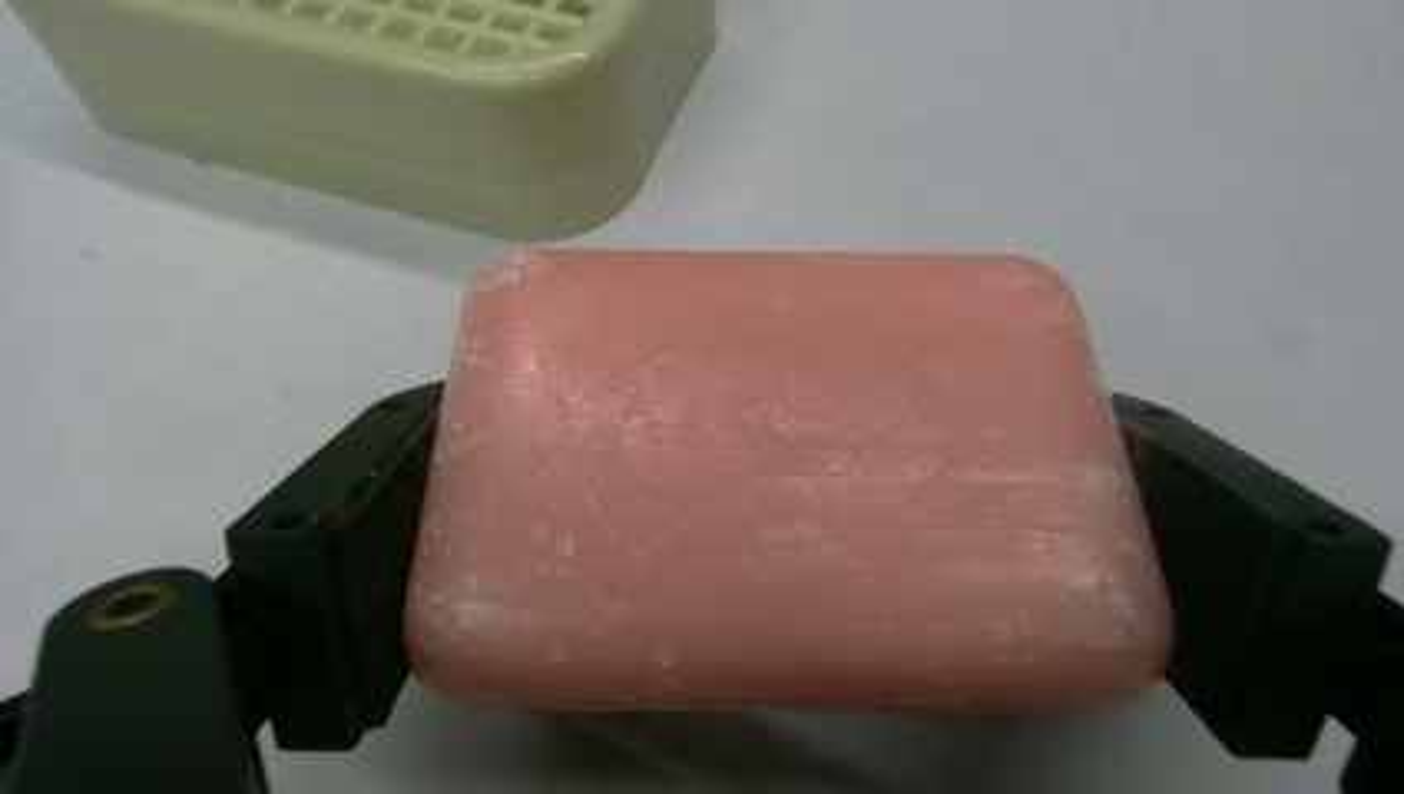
**Measure the width of the pink soap bar @ 783,501 from the image.**
4.7cm

**What length does the pink soap bar @ 783,501 have?**
6.8cm

**Which has the lower depth value, the pink soap bar @ 783,501 or the pale green soap dish @ 465,110?**
the pink soap bar

**Estimate the true distance between the pink soap bar @ 783,501 and the pale green soap dish @ 465,110.**
8.5cm

